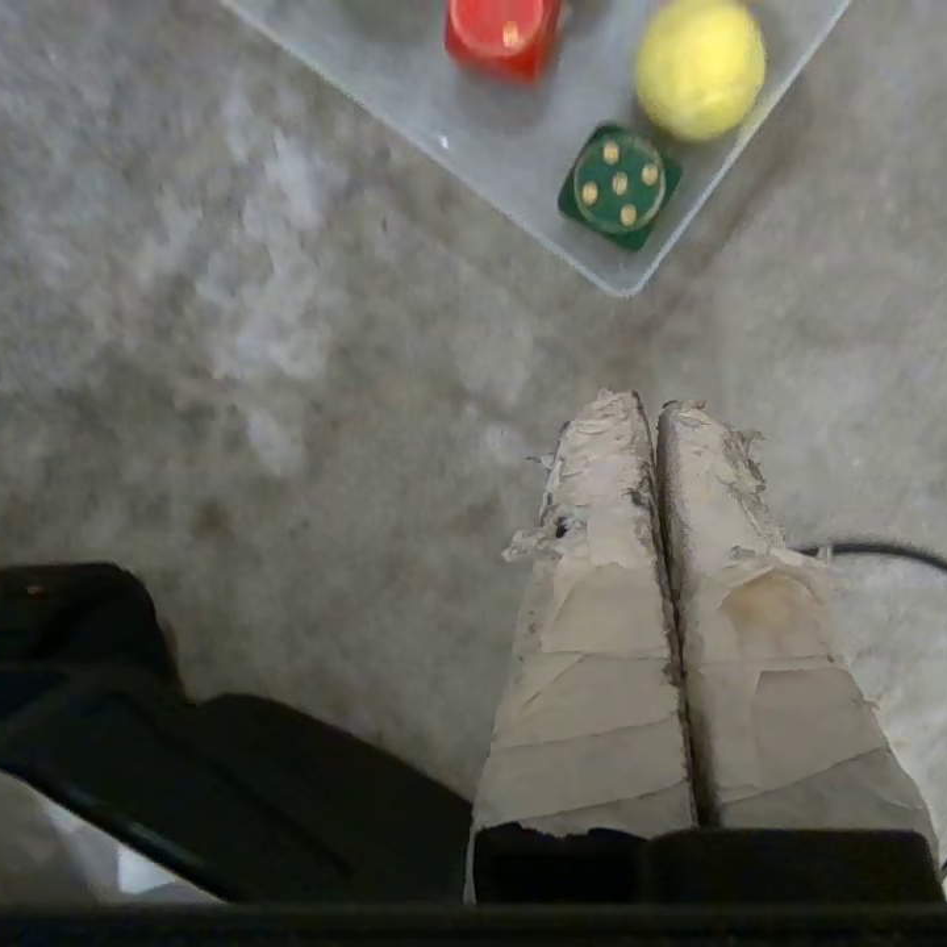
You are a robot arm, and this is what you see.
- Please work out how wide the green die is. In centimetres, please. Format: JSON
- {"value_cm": 4.9}
